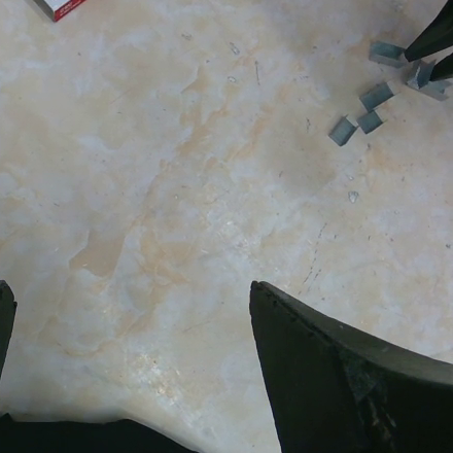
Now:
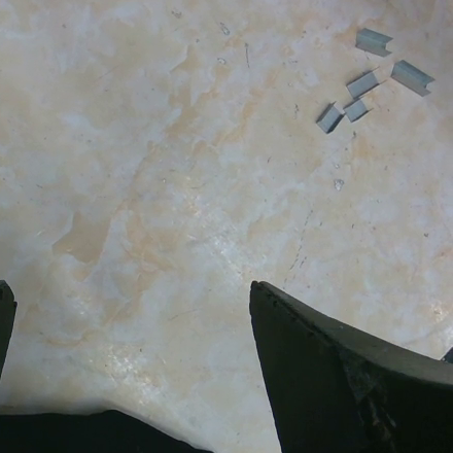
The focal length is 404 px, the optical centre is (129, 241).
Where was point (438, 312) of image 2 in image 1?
out of view
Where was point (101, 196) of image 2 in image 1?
[115, 213]
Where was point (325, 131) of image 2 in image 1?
[339, 143]
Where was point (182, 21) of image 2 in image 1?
[192, 43]
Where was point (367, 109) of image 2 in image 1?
[381, 121]
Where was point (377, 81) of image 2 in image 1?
[391, 92]
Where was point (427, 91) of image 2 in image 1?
[445, 96]
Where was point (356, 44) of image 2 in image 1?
[369, 57]
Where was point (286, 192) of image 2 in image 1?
[299, 205]
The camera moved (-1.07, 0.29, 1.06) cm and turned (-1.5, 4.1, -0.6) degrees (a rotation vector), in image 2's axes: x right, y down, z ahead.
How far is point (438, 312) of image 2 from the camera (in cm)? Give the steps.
In image 1: out of view, so can't triangulate
Estimated depth: about 32.0 cm
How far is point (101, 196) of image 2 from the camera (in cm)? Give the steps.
In image 1: (115, 213)
Lens distortion: small
With the camera's turn undone = (115, 213) rotated by (1.5, -4.1, 0.6) degrees = (86, 202)
Parallax in x = 86 - 101 = -15 px
Pixels from centre = 86 - 129 = -43 px
Depth = (focal length * move right - pixels from centre * move ahead) / parallax = (404 * (-1.07) - (-43) * 1.06) / (-15) = (-432.28 - (-45.58)) / (-15) = -386.7 / (-15) = 25.8 cm
